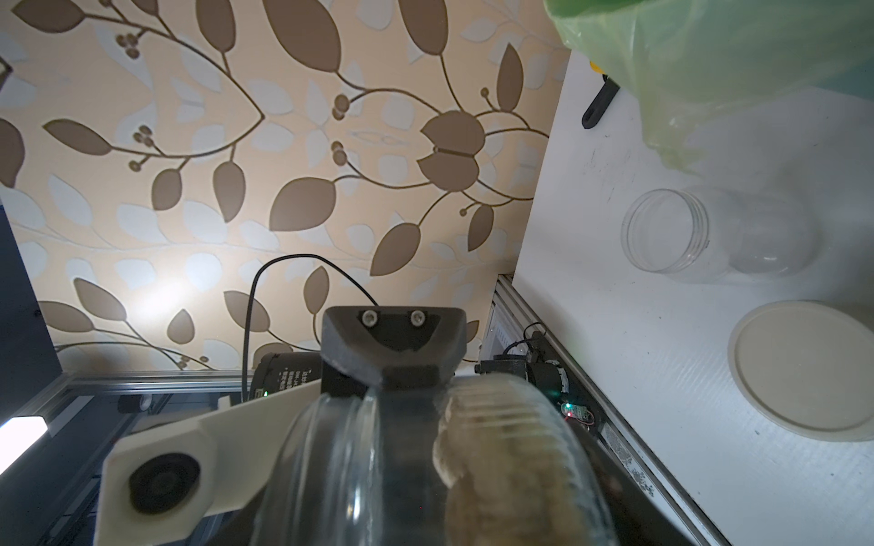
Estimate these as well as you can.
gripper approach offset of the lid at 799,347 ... 9.3 centimeters
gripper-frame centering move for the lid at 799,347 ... right by 22.7 centimeters; down by 4.3 centimeters
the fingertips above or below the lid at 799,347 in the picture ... below
